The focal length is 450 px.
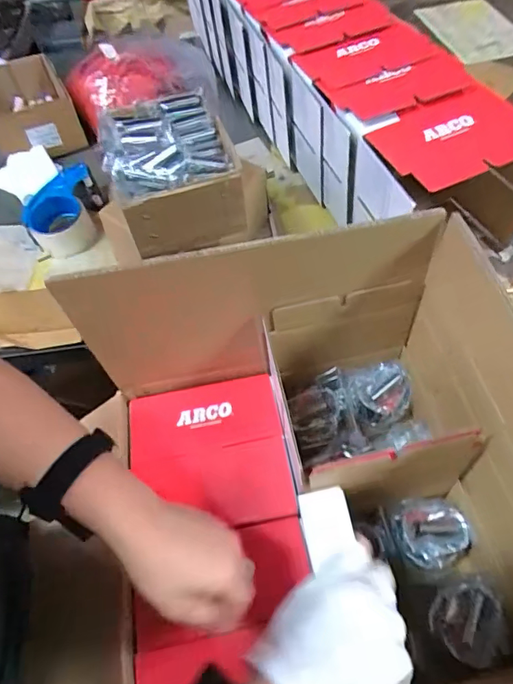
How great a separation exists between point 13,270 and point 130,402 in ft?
1.043

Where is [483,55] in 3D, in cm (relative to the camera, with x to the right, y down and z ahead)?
(47.4, -59.6, 94.6)

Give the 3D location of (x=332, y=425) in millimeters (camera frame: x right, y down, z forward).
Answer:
(97, 108, 571)

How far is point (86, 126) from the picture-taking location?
0.868m

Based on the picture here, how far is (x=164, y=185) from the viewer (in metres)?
0.532

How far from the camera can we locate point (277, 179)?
0.776 meters

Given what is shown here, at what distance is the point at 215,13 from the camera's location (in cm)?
87.3

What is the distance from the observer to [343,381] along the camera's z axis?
1.906 ft

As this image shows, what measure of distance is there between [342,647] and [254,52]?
81.9cm

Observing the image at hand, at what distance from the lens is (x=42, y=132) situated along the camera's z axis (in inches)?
32.92

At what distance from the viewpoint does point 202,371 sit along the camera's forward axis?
55.2cm

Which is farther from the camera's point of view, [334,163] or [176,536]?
[334,163]

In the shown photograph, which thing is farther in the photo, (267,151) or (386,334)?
(267,151)

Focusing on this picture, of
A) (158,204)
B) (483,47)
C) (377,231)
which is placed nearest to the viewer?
(377,231)

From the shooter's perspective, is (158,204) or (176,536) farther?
(158,204)

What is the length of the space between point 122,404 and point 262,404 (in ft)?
0.565

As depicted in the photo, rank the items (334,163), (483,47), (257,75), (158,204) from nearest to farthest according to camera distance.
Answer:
(158,204), (334,163), (257,75), (483,47)

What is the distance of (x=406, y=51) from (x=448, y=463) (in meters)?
0.553

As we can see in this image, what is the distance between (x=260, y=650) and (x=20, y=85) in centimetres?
104.5

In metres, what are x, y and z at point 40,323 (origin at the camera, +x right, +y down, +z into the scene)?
(-0.303, -0.024, 0.651)

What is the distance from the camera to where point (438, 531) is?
470mm

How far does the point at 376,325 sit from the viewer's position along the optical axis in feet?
1.709

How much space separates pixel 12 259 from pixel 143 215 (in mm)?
318
